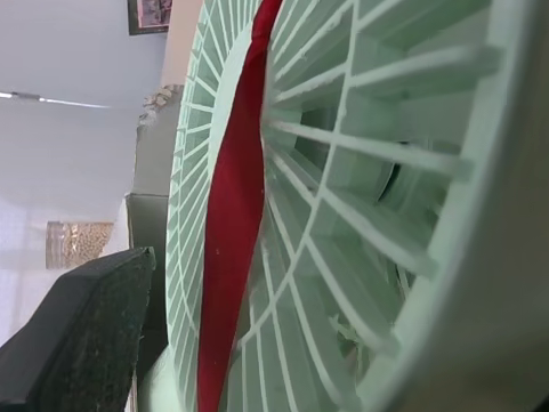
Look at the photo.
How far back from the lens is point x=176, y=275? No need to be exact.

5 in

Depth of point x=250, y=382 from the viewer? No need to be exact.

3 in

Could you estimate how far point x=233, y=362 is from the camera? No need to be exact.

3 in

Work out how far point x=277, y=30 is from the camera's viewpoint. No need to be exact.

3 in

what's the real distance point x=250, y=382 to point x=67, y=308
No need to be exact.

1 in

